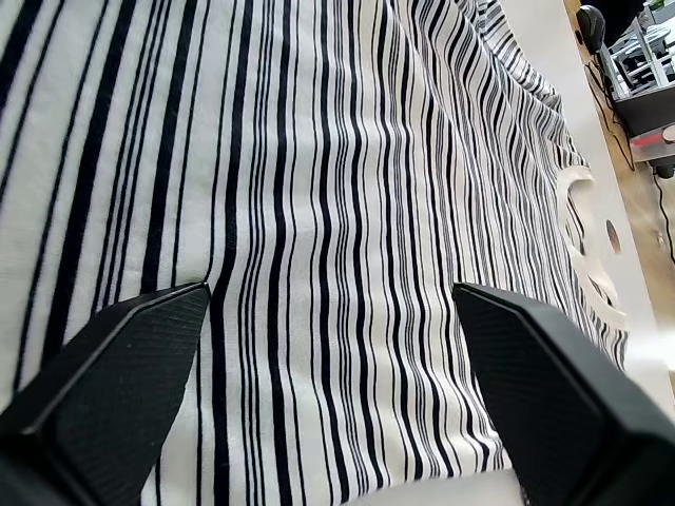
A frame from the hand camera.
(1) How far is the T-shirt at x=315, y=212 away from point x=60, y=207, in cm?
Solution: Measured point to point, the T-shirt at x=315, y=212 and point x=60, y=207 are 7.8 centimetres apart.
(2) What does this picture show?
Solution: A close view from a gripper with two black fingers shows a piece of fabric spread on a white surface, with some equipment and a wooden-looking floor in the top right corner.
(3) Compute the depth of the T-shirt at x=315, y=212 in camera coordinates. Give it in cm.
Solution: Along the camera's viewing axis, the T-shirt at x=315, y=212 is 12.8 centimetres out.
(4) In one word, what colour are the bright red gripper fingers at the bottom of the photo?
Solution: Black
(5) Tell me how far it is between point x=512, y=53 and point x=345, y=306. Give it in cm.
Solution: The distance separating point x=512, y=53 and point x=345, y=306 is roughly 30.2 centimetres.
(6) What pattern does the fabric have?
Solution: It has dark stripes of varying thickness on a white background.
